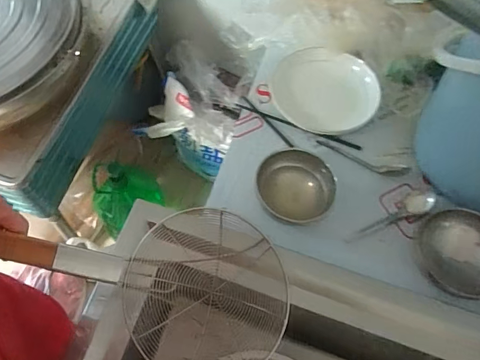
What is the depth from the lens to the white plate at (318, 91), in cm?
81.0
